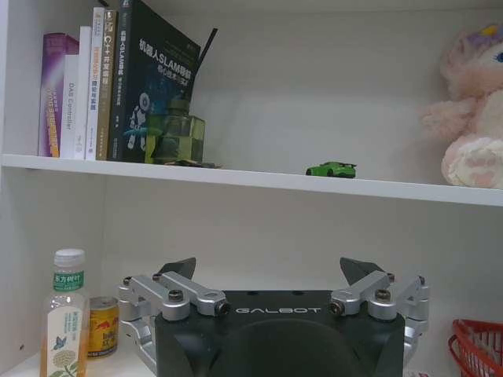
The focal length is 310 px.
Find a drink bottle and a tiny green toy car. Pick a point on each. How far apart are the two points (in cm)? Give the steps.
Drink bottle: pixel (65, 315), depth ≈ 45.1 cm
Tiny green toy car: pixel (330, 168), depth ≈ 42.1 cm
Offset in the image plane ≈ 43.7 cm
Depth offset = 45.1 - 42.1 = 3.0 cm
Total distance = √(offset in the image plane² + depth offset²) = √(43.7² + 3.0²) = 43.8 cm
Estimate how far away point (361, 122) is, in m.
0.577
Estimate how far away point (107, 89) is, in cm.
47.5
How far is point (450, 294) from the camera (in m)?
0.556
